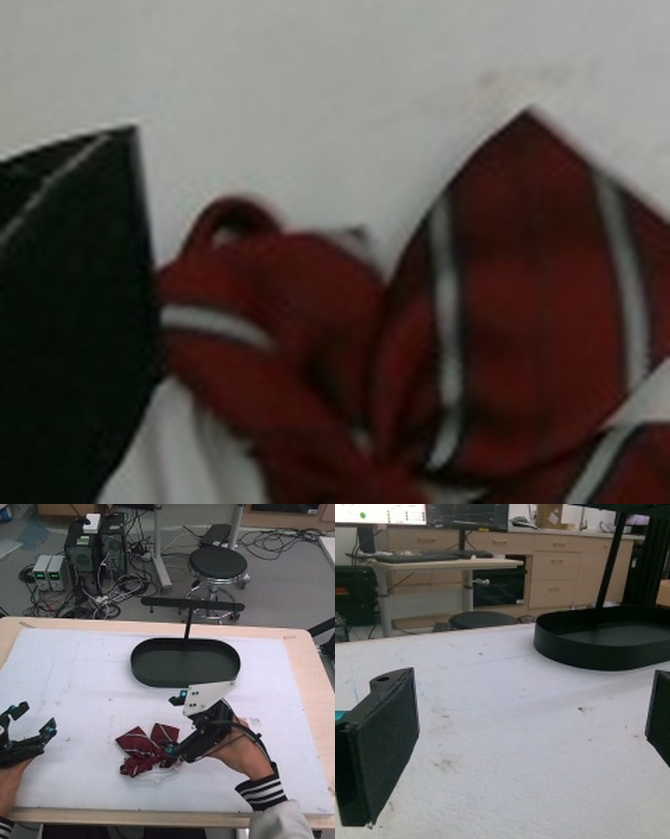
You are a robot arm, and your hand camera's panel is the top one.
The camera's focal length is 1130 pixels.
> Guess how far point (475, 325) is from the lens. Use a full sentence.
Point (475, 325) lies at roughly 230 millimeters from the camera.
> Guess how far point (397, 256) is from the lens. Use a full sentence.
Point (397, 256) lies at roughly 252 millimeters from the camera.
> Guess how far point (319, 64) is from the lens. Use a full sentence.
Point (319, 64) lies at roughly 281 millimeters from the camera.
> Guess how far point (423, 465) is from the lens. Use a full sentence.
Point (423, 465) lies at roughly 221 millimeters from the camera.
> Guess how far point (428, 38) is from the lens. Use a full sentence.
Point (428, 38) lies at roughly 284 millimeters from the camera.
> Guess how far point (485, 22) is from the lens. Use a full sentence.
Point (485, 22) lies at roughly 286 millimeters from the camera.
